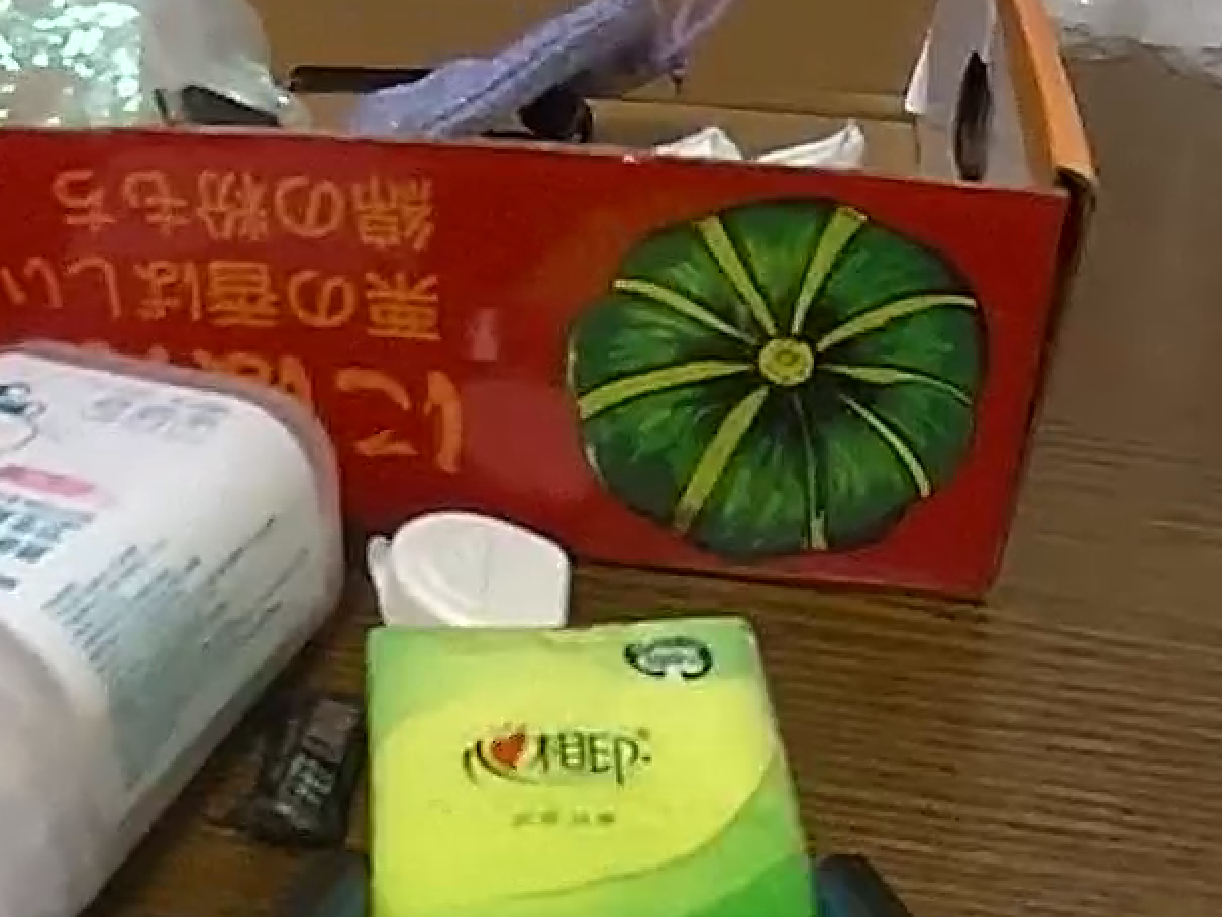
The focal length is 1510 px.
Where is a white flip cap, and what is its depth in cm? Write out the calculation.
Location: (477, 570)
Edge pixels: (370, 570), (570, 570)
Span in pixels = 570 - 370 = 200 px
Actual span ≈ 3.0 cm
Depth = focal length * actual span / span in pixels = 1510 * 3.0 / 200 = 22.6 cm
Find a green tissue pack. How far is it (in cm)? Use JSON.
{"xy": [590, 853], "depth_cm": 14.5}
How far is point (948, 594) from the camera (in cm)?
23.4
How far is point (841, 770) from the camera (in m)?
0.20
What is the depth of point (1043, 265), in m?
0.20
